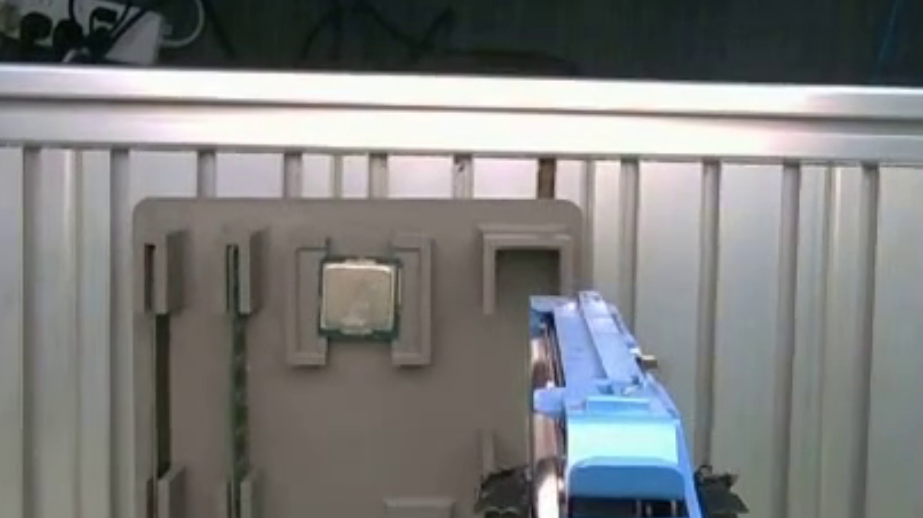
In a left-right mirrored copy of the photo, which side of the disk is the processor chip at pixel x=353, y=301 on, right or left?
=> right
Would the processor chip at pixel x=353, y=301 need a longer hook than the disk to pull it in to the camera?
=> yes
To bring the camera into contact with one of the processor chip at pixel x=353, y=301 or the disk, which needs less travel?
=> the disk
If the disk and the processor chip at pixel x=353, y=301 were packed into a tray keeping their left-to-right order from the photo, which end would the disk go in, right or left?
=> right
